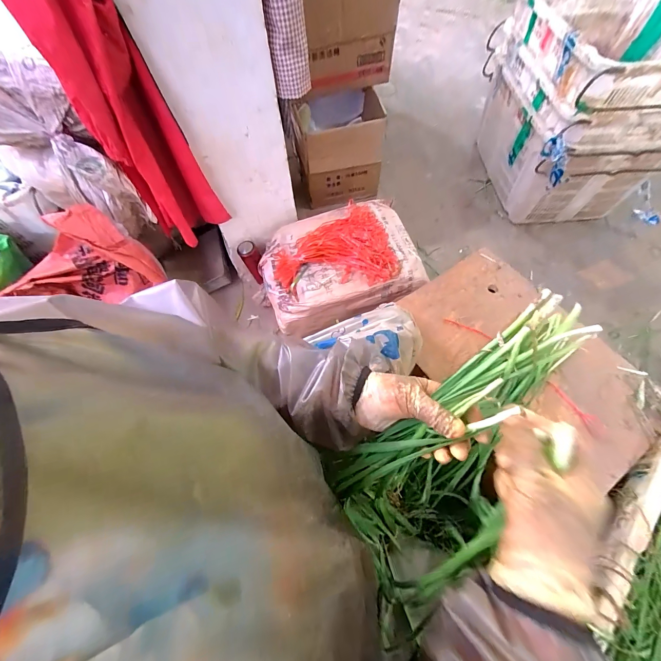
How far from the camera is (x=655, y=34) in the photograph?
1.01 meters

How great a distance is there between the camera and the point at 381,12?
1.02 metres

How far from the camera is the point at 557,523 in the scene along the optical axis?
20.7cm

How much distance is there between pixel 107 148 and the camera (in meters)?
0.64

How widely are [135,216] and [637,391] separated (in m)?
1.33

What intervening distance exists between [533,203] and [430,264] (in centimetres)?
45.1

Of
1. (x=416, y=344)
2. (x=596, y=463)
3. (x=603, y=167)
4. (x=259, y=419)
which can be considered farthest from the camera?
(x=603, y=167)

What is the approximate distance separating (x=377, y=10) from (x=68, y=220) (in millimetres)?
1154

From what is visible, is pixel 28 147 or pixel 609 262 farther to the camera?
pixel 609 262

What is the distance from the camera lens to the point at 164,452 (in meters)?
0.19

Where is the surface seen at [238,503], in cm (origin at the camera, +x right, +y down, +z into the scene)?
(-6.7, 12.7, 22.6)

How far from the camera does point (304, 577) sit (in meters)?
0.24

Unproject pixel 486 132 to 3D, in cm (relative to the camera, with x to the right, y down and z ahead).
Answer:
(70.8, -89.8, 139.2)

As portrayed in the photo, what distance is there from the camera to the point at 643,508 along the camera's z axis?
49.7 cm

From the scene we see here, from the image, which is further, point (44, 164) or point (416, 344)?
point (44, 164)

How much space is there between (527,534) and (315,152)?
1257 mm

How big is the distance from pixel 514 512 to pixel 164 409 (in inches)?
10.07

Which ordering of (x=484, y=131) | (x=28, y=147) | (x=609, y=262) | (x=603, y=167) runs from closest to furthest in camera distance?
(x=28, y=147), (x=603, y=167), (x=609, y=262), (x=484, y=131)

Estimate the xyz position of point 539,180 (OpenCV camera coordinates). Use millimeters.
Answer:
(740, -531, 1090)

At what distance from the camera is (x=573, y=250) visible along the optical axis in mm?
1199

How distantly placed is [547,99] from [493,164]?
14.28 inches

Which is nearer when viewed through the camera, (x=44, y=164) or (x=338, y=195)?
(x=44, y=164)

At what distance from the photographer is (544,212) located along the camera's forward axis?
48.04 inches
